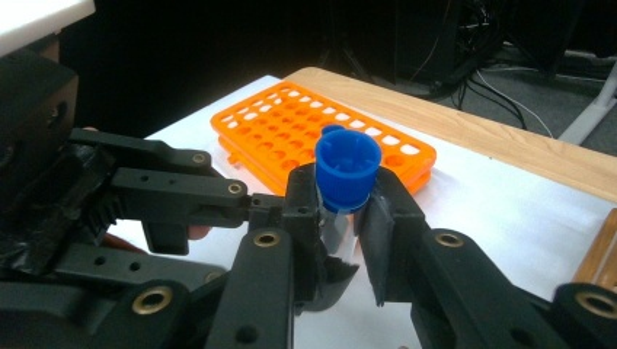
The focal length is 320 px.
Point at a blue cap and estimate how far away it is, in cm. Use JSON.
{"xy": [348, 151], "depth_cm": 7.1}
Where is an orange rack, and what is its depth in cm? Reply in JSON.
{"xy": [268, 127], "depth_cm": 35.4}
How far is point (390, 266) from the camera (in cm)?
7.5
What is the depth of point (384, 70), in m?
1.52
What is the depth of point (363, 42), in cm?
150.3
